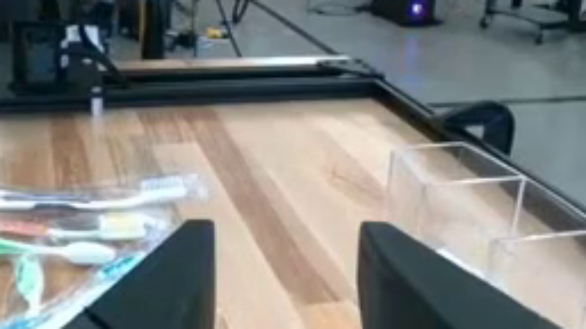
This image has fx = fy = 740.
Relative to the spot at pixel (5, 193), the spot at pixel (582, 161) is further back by 255cm.
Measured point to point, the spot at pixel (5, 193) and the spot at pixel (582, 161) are 290cm apart.
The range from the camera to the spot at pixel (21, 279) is 44cm.
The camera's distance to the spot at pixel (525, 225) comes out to 58cm.
